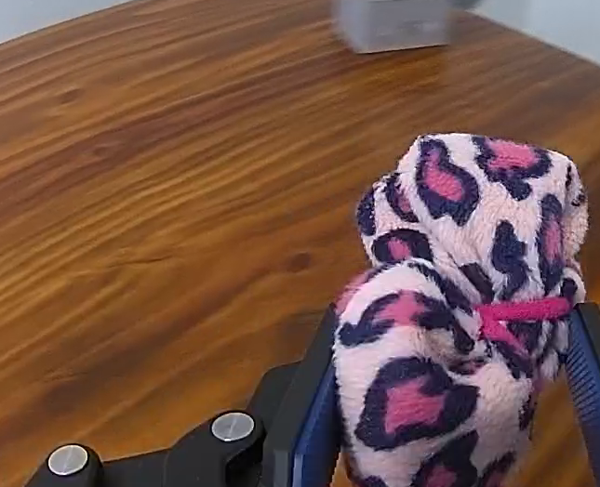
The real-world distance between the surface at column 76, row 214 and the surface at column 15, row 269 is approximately 6 cm.
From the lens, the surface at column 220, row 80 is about 52 cm away.
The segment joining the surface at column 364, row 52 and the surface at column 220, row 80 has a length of 15 cm.
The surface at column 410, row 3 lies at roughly 53 cm from the camera.
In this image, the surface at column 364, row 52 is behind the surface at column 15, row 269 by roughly 21 cm.
